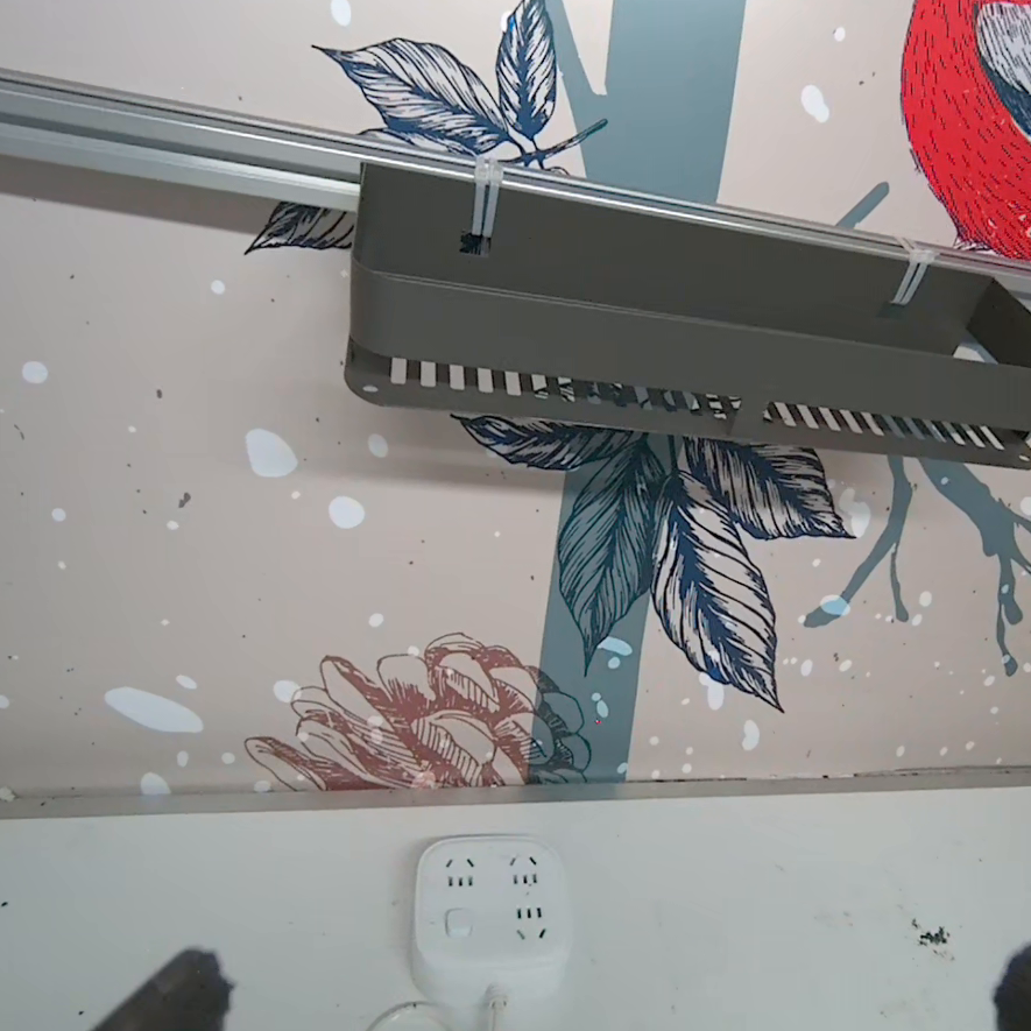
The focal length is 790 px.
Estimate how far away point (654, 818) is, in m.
0.630
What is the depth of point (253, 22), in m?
0.426
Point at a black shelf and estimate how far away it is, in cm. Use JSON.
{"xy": [701, 339], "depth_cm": 37.2}
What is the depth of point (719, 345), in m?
0.376
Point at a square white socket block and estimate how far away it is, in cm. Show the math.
Location: (492, 912)
Edge pixels: (412, 929), (573, 929)
Apparent size = 573 - 412 = 161 px
Physical size ≈ 9.8 cm
Depth = focal length × physical size / apparent size = 790 × 9.8 / 161 = 48.1 cm
